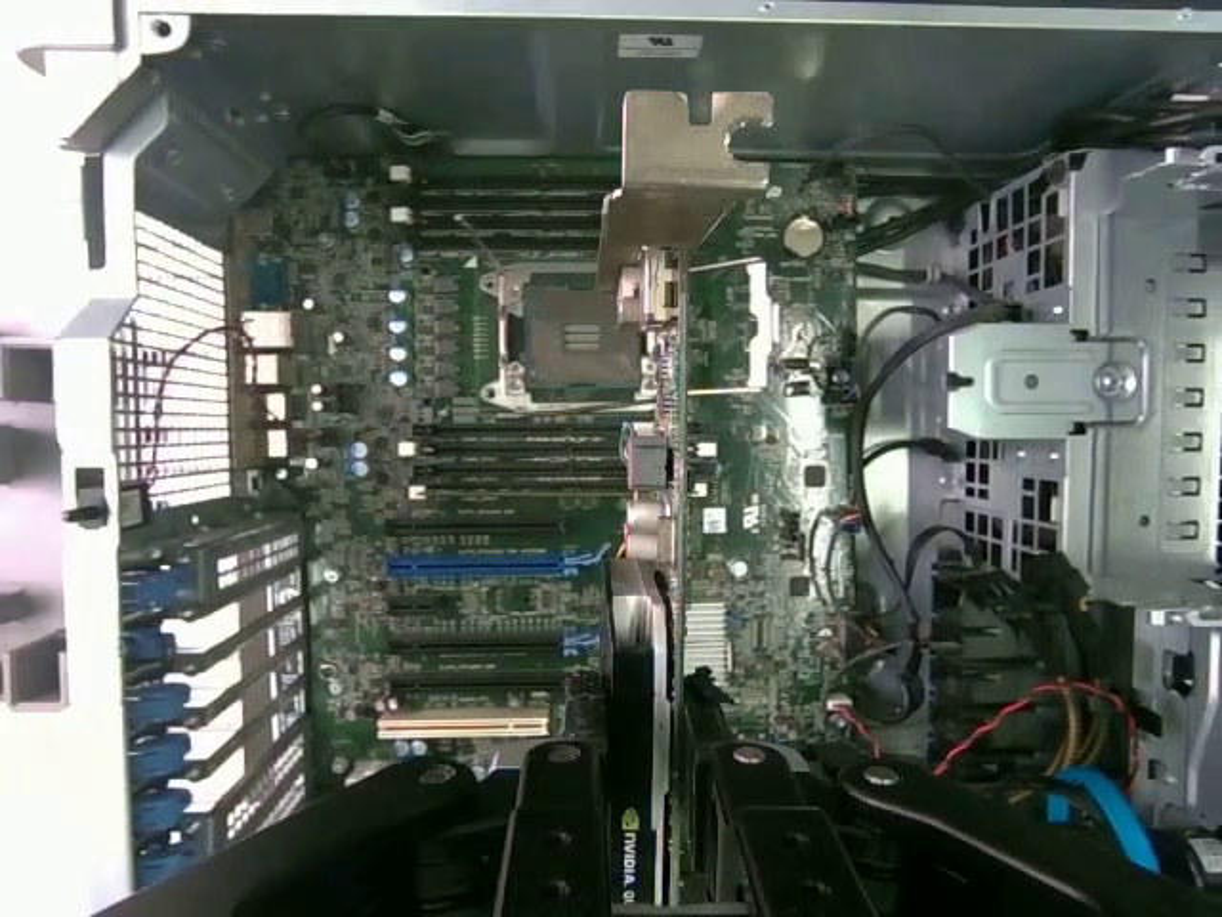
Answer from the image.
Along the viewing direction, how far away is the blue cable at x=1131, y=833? Roughly 9.7 inches.
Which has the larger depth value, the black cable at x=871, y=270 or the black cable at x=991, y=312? The black cable at x=871, y=270.
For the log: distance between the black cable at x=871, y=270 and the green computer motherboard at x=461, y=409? Roughly 8.9 inches.
